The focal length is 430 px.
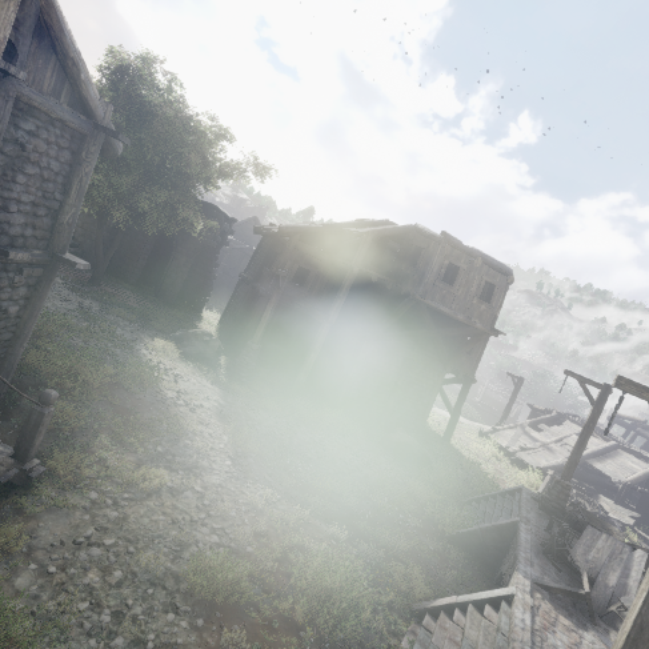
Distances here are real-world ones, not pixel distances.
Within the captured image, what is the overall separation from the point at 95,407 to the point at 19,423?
1.66 metres

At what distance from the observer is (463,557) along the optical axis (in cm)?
1273

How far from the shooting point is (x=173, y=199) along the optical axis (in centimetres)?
2126

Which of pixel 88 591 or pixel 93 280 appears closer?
pixel 88 591

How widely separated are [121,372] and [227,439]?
3.78m

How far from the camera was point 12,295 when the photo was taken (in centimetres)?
900

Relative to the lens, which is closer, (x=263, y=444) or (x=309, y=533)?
(x=309, y=533)

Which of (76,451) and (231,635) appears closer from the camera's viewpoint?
(231,635)

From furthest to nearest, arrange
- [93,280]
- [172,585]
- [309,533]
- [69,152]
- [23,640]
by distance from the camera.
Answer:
[93,280] → [309,533] → [69,152] → [172,585] → [23,640]

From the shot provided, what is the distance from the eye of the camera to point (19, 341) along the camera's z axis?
9815 mm

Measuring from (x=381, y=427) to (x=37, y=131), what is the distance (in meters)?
17.8

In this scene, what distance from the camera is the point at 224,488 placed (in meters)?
11.0

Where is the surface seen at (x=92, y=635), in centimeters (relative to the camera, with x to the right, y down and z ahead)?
(-316, 422, 646)

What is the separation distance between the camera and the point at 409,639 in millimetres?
8778

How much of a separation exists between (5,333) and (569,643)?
12.6m

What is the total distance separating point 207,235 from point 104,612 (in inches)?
866

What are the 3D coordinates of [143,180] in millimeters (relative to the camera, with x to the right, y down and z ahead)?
(-8308, -6713, 19638)

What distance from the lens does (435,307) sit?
18.7m

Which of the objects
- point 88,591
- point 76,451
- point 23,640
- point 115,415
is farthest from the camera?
point 115,415

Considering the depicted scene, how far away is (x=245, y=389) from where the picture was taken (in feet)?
59.0

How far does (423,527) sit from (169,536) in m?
7.90

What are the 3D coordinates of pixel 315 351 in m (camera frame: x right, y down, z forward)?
(-0.37, 1.13, 19.77)

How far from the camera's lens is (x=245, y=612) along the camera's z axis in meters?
7.82
